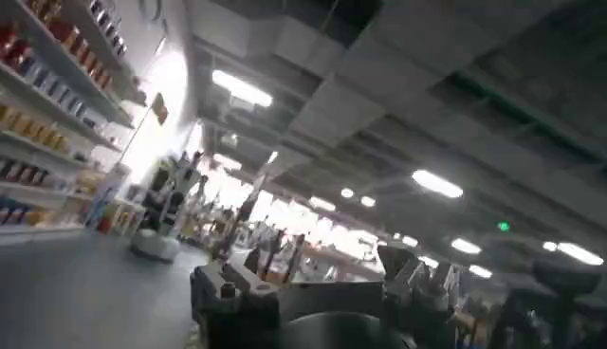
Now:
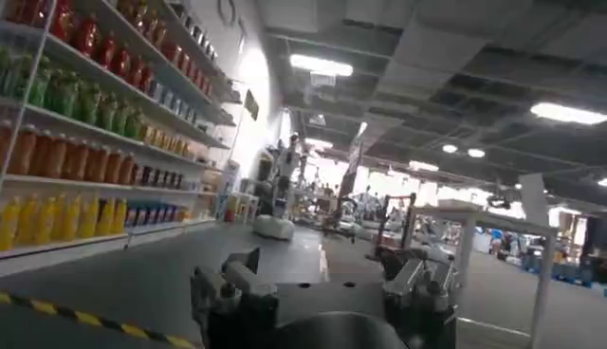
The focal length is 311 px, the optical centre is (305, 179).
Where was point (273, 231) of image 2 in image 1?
[154, 250]
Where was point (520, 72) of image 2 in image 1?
[409, 142]
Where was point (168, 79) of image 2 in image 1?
[52, 61]
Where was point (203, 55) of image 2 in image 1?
[107, 45]
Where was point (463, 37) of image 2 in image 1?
[370, 101]
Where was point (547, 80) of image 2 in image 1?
[428, 153]
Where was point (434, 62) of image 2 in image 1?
[344, 115]
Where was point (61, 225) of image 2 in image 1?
out of view
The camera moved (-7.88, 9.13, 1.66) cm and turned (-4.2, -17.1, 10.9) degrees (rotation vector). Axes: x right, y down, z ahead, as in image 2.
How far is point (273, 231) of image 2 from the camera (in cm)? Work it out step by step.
In image 1: (154, 250)
Lens distortion: small
With the camera's turn undone = (154, 250) rotated by (4.2, 17.1, -10.9) degrees = (270, 238)
Parallax in y = 238 - 231 = 7 px, too small to triangulate
Depth ≈ 420.2 cm
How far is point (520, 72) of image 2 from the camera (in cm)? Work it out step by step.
In image 1: (409, 142)
Lens distortion: small
With the camera's turn undone = (409, 142) rotated by (4.2, 17.1, -10.9) degrees = (516, 78)
Parallax in y = 78 - 72 = 6 px, too small to triangulate
Depth ≈ 412.7 cm
